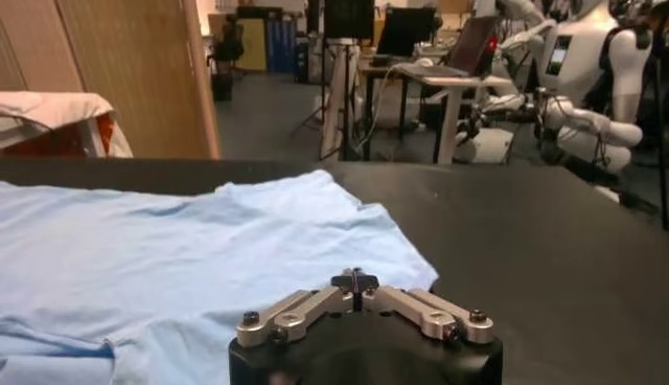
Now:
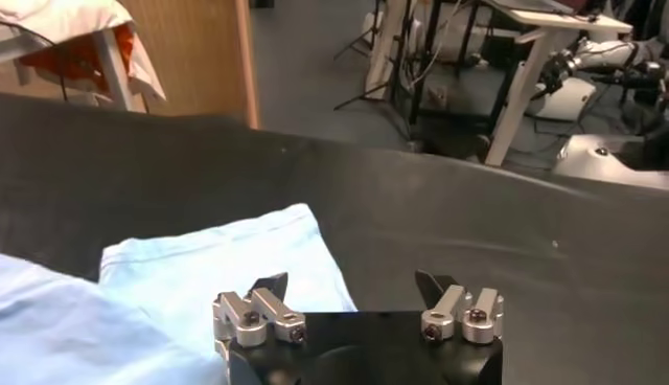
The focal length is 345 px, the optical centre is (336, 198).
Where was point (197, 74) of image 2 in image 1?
[165, 156]
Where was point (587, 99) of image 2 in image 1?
[509, 145]
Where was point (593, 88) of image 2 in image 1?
[511, 135]
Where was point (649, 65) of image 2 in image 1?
[527, 105]
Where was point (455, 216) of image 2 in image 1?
[369, 188]
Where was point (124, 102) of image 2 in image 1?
hidden
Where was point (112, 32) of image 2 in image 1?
[95, 121]
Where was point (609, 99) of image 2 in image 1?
[528, 143]
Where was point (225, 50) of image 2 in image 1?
[190, 133]
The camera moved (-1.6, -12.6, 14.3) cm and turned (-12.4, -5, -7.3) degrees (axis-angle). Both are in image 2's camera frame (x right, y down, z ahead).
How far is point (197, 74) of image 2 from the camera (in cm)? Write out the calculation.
Same point in image 1: (165, 156)
Lens distortion: small
Corrected for the turn = (165, 156) rotated by (12.4, 5, 7.3) degrees = (204, 60)
Parallax in y = 60 - 74 = -14 px
Pixels from centre = 60 - 198 = -138 px
Depth = (focal length × move down - pixels from centre × move ahead) / parallax = (345 × (-12.6) - (-138) × 14.3) / (-14) = (-4347 - (-1973.4)) / (-14) = -2373.6 / (-14) = 169.5 cm
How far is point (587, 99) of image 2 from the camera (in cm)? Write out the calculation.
Same point in image 1: (509, 145)
Lens distortion: small
Corrected for the turn = (509, 145) rotated by (12.4, 5, 7.3) degrees = (570, 87)
Parallax in x = 570 - 587 = -17 px
Pixels from centre = 570 - 336 = 234 px
Depth = (focal length × move right - pixels from centre × move ahead) / parallax = (345 × (-1.6) - 234 × 14.3) / (-17) = (-552 - 3346.2) / (-17) = -3898.2 / (-17) = 229.3 cm
